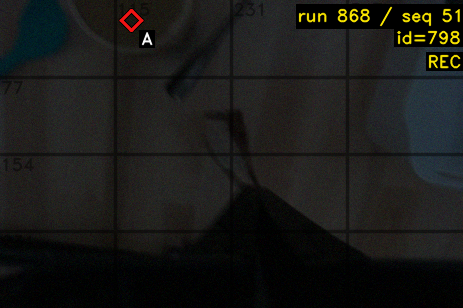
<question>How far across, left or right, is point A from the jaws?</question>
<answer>Left: 0.056 metres.</answer>
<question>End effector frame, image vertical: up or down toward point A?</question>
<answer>Up.</answer>
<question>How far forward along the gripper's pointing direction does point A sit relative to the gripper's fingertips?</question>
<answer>0.050 metres.</answer>
